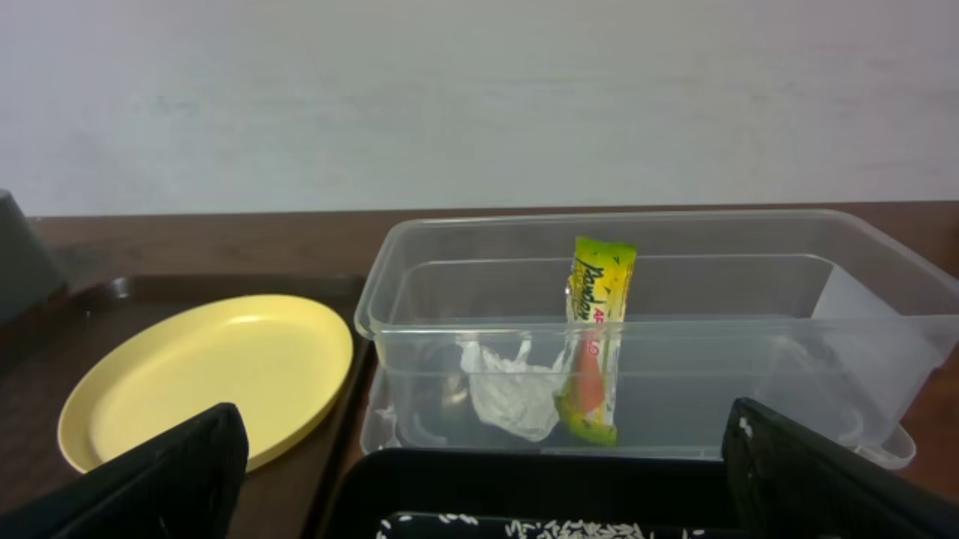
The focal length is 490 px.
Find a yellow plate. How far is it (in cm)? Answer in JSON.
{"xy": [255, 351], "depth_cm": 38.2}
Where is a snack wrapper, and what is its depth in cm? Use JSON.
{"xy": [597, 289], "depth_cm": 32.4}
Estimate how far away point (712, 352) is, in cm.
23.9
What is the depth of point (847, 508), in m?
0.062
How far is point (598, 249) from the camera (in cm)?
33.1
